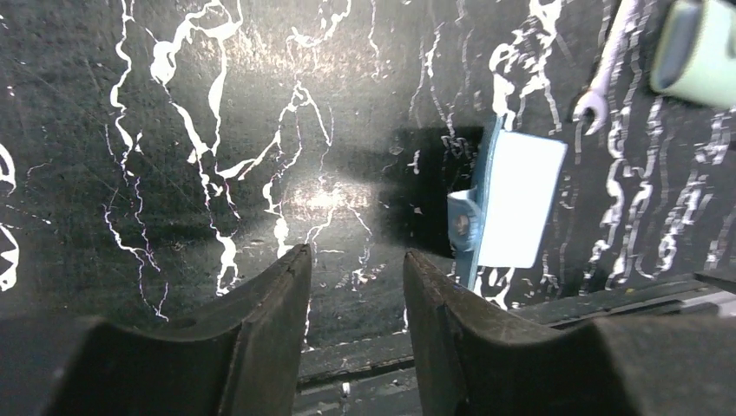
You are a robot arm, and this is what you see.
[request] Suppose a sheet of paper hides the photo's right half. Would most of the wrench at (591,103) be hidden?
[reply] yes
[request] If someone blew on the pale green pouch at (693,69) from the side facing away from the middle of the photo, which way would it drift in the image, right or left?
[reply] left
